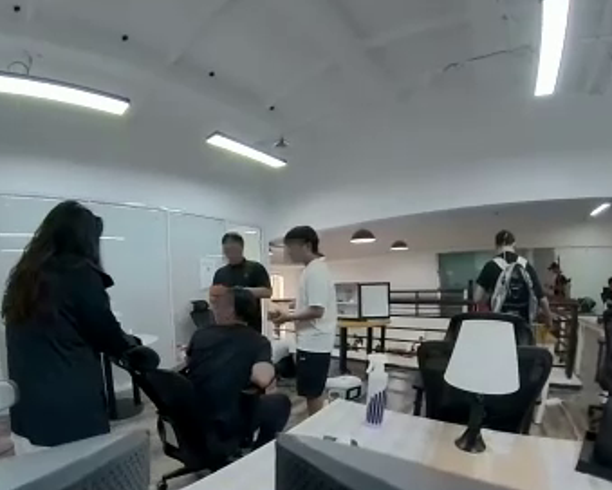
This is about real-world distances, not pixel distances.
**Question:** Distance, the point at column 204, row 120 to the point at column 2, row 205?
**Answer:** About 9.1 feet.

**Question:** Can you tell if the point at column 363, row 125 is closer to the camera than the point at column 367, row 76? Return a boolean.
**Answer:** false

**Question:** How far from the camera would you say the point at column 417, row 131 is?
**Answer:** It's roughly 13.1 feet from the lens.

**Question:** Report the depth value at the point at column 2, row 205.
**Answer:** That's 5.8 feet.

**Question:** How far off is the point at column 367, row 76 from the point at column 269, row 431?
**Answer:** Somewhere around 12.8 feet.

